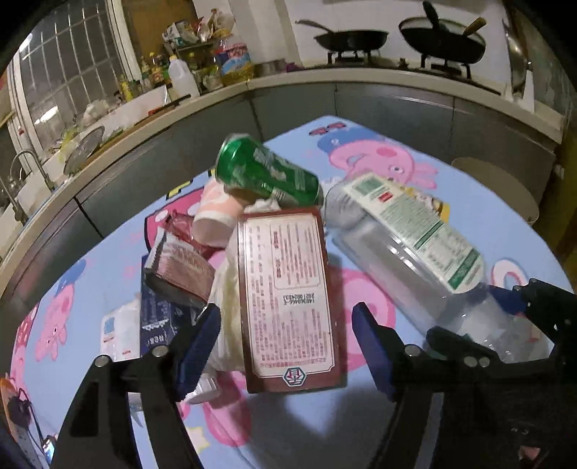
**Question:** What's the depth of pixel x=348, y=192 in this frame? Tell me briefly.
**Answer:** The camera is separated from pixel x=348, y=192 by 151 mm.

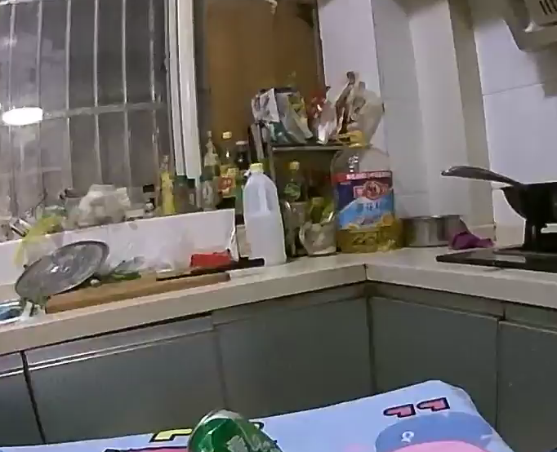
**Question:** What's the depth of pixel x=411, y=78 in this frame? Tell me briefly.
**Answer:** The camera is separated from pixel x=411, y=78 by 1532 mm.

